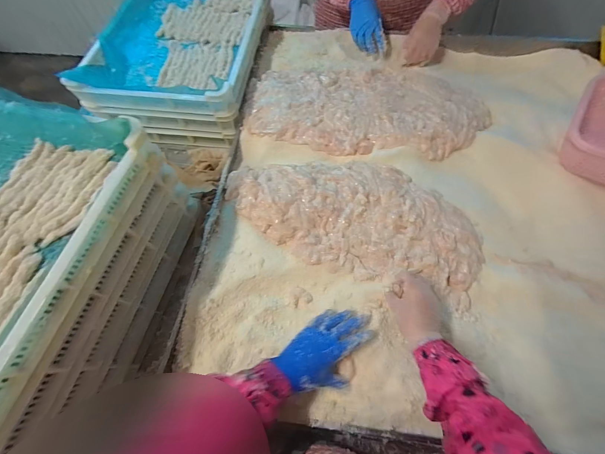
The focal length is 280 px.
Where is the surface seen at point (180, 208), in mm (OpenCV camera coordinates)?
(-245, -37, 565)

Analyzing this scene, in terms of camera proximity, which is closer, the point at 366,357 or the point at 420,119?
the point at 366,357

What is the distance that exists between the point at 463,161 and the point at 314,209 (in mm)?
401

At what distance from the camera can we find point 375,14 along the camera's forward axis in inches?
30.77

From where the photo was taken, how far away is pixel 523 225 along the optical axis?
637 millimetres

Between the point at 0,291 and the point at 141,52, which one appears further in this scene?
the point at 141,52

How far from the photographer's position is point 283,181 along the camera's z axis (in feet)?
1.96

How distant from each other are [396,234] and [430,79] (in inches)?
19.71

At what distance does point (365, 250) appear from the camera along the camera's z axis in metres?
0.55

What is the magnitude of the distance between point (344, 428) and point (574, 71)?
1124 mm

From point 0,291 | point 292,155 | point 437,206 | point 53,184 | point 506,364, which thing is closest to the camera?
point 0,291

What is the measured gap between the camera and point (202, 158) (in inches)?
28.79

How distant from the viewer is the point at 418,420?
1.411 ft

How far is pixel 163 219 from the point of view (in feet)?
1.75

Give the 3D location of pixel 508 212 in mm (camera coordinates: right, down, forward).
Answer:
(474, -33, 645)

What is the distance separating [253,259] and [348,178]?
264 mm

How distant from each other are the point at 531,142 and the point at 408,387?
668 mm

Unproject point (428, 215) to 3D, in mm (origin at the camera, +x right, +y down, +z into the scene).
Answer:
(262, -23, 585)

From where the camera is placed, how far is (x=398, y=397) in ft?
1.45

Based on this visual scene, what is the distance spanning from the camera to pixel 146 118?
27.53 inches

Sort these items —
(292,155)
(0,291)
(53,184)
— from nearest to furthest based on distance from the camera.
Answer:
(0,291), (53,184), (292,155)

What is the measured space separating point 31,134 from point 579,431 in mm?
979

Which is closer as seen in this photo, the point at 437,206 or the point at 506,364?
the point at 506,364
